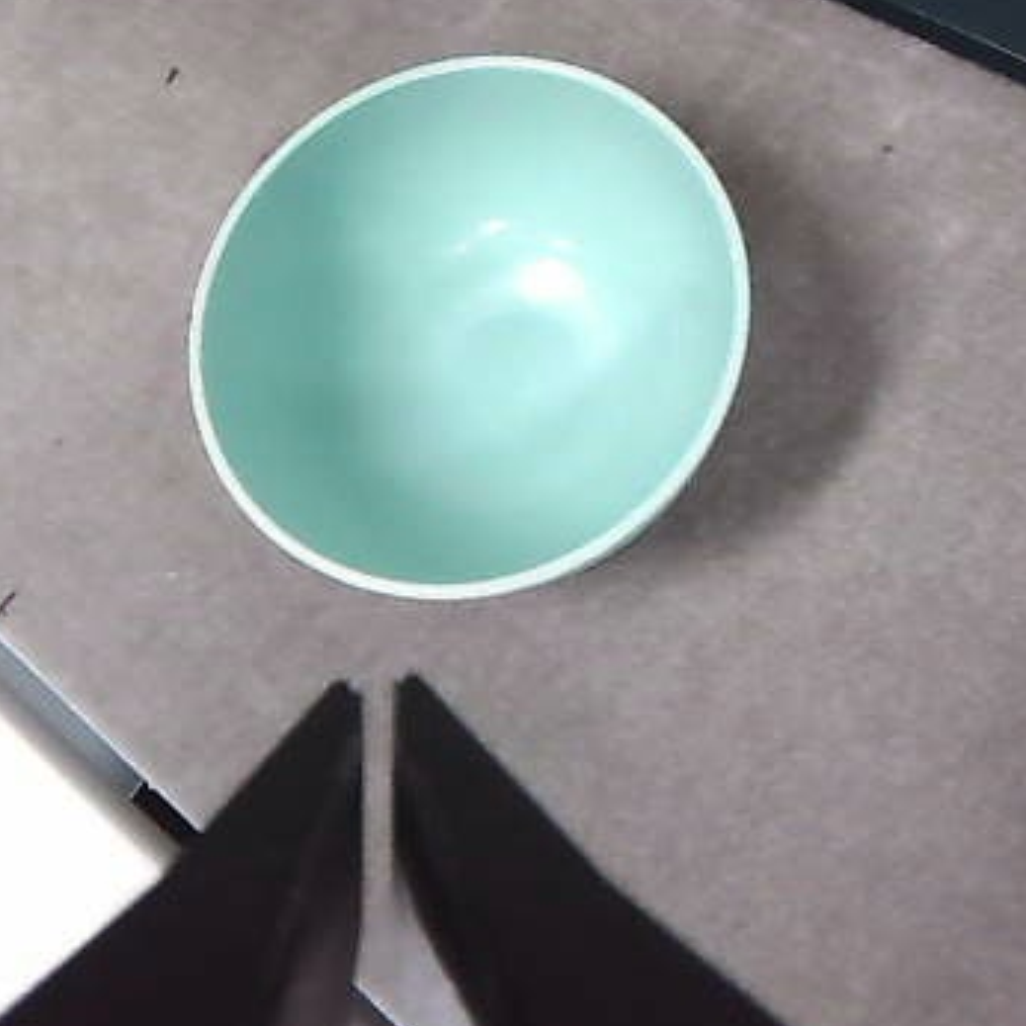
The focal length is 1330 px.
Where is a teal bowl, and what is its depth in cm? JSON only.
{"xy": [470, 330], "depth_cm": 33.3}
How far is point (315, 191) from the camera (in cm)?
31.2
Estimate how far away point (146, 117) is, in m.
0.390
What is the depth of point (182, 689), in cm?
33.4
